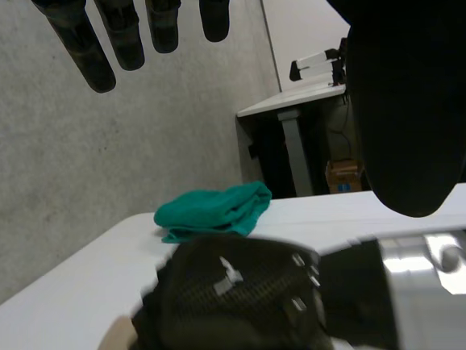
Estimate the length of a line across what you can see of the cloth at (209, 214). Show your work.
Physical size ≈ 24.5 cm
Edges: (155, 222), (268, 206)
Size in the image = sqrt((268 - 155)^2 + (222 - 206)^2) = 114 px
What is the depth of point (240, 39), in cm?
201.1
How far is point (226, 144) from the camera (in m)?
1.608
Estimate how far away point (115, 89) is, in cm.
95.7
